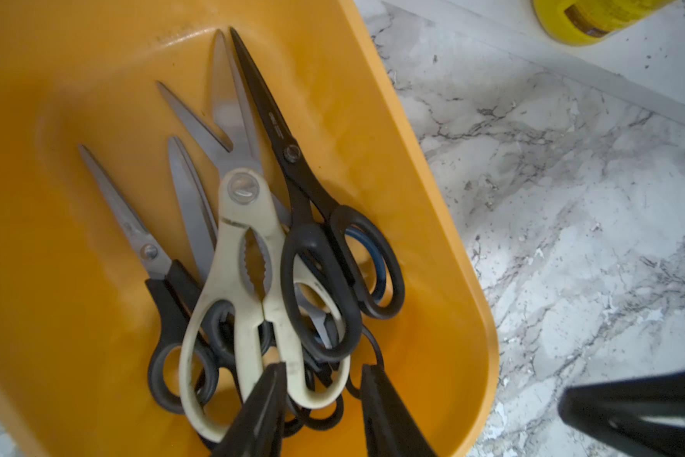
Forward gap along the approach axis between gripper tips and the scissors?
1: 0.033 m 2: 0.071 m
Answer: 2
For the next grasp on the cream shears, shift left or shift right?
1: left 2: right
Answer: 1
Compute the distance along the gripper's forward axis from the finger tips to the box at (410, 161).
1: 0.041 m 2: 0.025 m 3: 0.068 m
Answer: 1
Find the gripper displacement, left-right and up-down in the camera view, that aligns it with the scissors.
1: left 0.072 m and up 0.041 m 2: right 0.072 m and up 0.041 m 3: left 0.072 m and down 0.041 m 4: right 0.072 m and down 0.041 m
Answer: 1
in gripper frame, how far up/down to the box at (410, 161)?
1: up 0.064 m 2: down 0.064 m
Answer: 1
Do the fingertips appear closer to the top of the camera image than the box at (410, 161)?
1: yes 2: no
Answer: 2
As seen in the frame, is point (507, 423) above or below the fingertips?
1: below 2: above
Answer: 1
